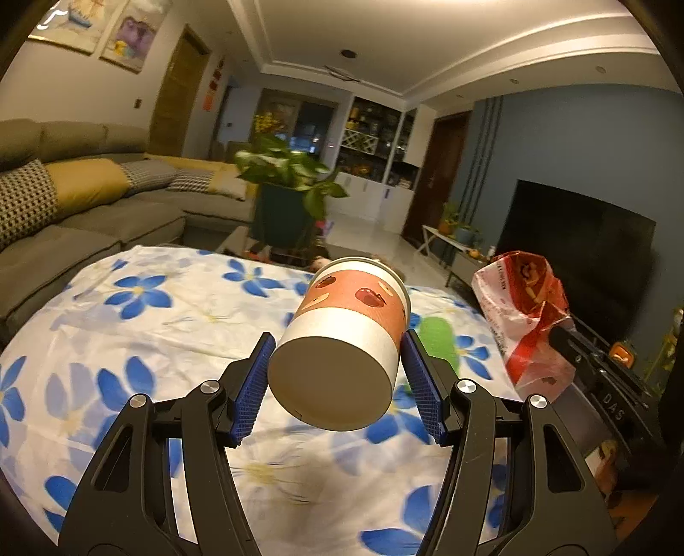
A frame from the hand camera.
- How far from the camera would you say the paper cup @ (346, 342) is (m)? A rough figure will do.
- Approximately 0.08 m.
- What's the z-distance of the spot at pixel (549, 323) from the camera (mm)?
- Approximately 160 mm.
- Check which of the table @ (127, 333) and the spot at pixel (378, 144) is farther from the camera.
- The spot at pixel (378, 144).
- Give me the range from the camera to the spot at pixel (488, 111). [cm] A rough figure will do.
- Approximately 248 cm.
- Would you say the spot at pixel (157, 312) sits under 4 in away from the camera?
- No.
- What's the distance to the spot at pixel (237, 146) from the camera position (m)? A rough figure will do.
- Approximately 2.49 m.
